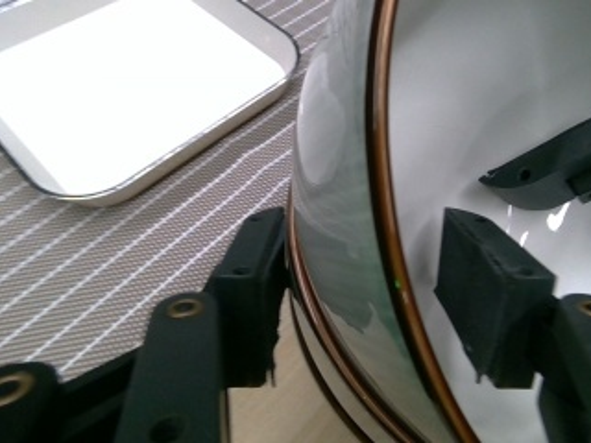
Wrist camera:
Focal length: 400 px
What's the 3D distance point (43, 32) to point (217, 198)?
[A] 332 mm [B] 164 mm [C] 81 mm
B
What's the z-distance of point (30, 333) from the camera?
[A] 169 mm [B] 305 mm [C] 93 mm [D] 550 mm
A
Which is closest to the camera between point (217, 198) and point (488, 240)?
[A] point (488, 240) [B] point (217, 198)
A
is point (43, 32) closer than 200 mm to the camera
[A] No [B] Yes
A
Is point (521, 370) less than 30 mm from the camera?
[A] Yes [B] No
B
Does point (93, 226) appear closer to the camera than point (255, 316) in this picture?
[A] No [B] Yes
A
